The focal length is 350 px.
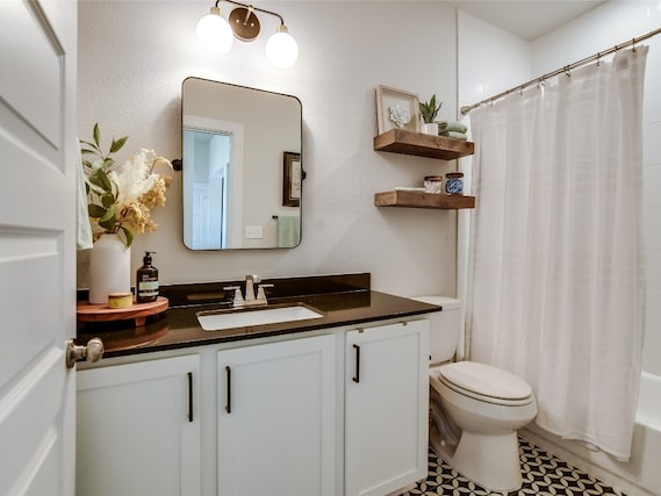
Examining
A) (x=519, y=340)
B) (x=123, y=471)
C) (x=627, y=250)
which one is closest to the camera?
(x=123, y=471)

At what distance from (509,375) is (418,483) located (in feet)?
2.19

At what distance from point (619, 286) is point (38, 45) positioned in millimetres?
1988

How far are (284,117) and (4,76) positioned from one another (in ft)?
4.47

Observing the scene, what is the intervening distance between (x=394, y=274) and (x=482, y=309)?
0.55m

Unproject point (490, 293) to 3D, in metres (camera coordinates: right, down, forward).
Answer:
(0.92, 0.26, 2.02)

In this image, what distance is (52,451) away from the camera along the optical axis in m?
0.65

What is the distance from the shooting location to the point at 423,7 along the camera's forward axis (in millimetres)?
2124

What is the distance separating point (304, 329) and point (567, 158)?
1.48 meters

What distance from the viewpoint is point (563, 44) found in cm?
235

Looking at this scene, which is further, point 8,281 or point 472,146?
point 472,146

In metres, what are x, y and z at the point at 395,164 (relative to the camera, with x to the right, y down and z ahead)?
(0.38, -0.49, 2.07)

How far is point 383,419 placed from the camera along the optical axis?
1.41m

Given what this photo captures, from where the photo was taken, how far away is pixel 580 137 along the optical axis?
5.35 feet

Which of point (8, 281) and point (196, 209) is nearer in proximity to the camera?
point (8, 281)

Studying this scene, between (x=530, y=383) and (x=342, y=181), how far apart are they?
1.44m

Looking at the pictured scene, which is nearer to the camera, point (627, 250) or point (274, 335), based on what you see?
point (274, 335)

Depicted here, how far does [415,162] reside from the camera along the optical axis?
213cm

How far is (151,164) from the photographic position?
140cm

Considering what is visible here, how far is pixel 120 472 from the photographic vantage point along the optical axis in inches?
38.1

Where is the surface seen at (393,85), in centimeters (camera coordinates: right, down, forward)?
(36, -94, 205)

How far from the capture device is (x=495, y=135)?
203 centimetres

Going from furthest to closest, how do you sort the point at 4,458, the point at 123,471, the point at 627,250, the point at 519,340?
the point at 519,340, the point at 627,250, the point at 123,471, the point at 4,458
